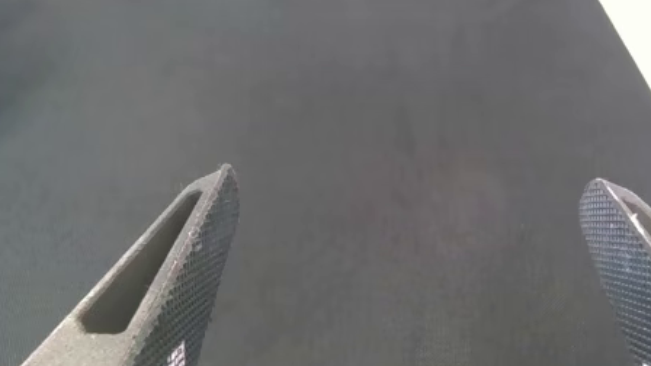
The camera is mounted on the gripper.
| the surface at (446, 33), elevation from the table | 0cm |
